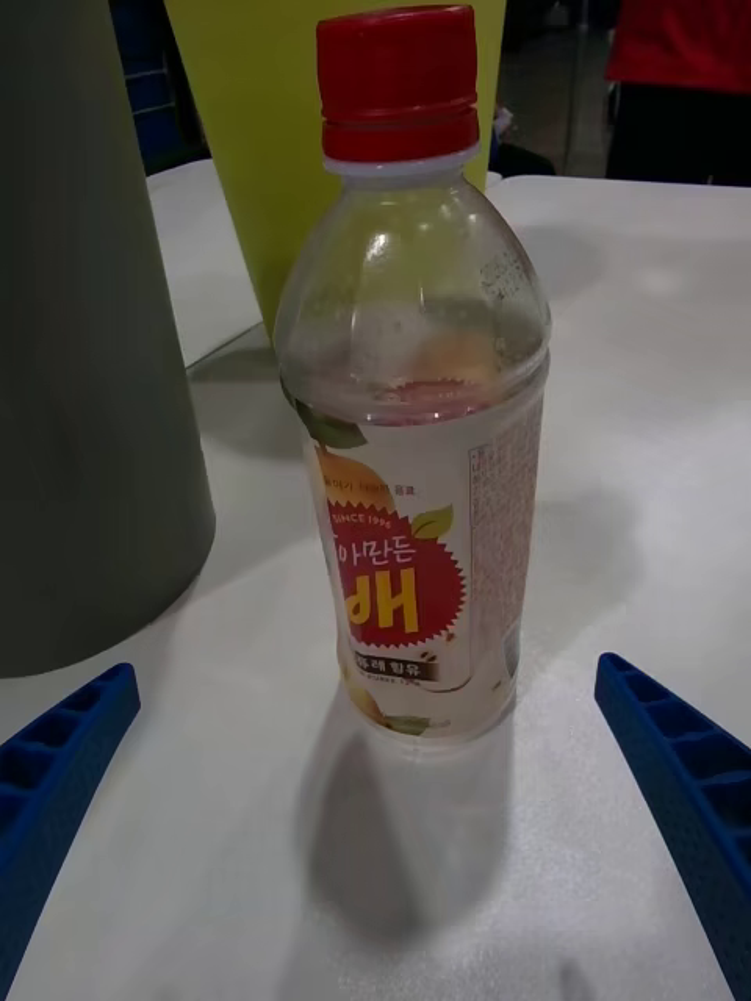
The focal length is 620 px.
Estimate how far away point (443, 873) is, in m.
0.190
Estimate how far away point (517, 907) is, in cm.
18.1
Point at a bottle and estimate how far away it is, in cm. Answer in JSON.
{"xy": [413, 352], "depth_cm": 12.6}
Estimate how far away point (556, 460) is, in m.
0.340
